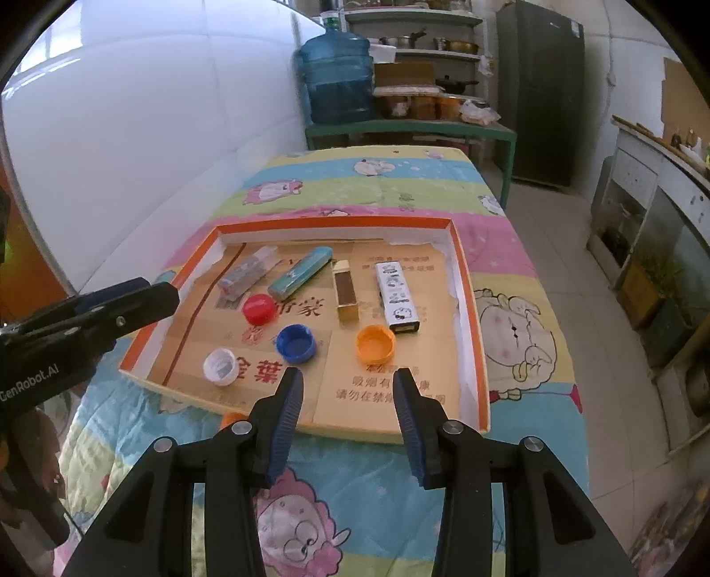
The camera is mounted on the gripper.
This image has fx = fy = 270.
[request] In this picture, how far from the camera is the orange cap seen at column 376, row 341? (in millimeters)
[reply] 209 mm
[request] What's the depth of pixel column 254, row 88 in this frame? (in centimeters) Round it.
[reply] 51 cm
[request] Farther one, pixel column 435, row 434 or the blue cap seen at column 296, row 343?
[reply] the blue cap seen at column 296, row 343
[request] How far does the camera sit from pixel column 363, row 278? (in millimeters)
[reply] 265 mm
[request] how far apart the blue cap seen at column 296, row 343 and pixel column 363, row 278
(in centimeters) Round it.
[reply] 9 cm
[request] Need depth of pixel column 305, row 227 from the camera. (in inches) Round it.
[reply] 12 in
